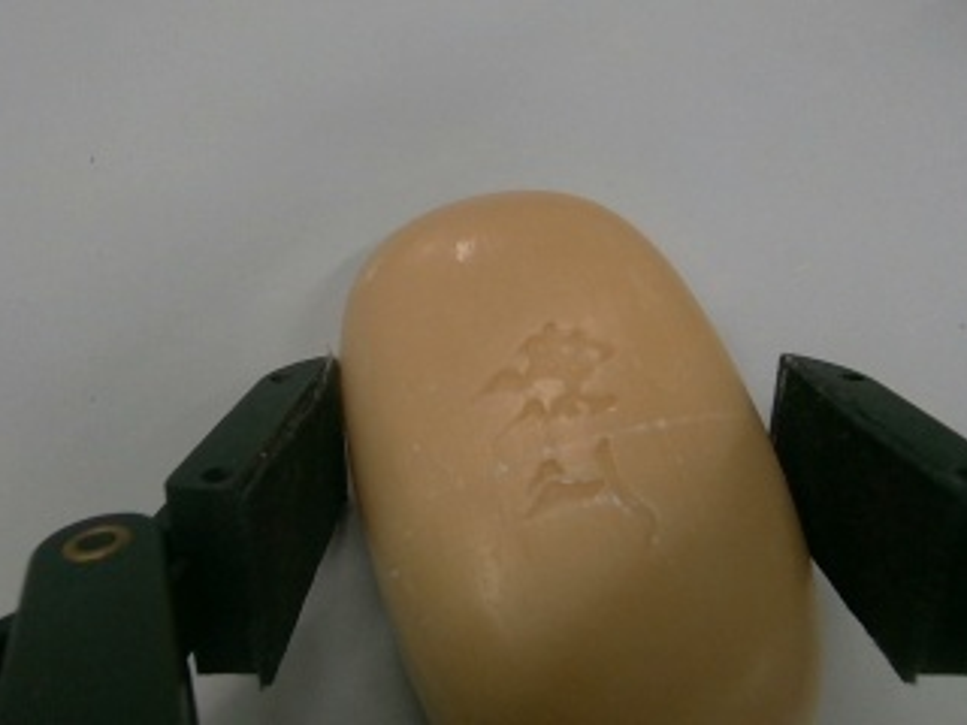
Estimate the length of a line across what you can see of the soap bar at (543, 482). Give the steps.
Physical span ≈ 5.1 cm
Edges: (364, 524), (761, 432)
Span in the image = √((761 - 364)² + (524 - 432)²) = 408 px
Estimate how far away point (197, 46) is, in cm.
14.1
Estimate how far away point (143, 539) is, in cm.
6.4
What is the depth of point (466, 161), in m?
0.132
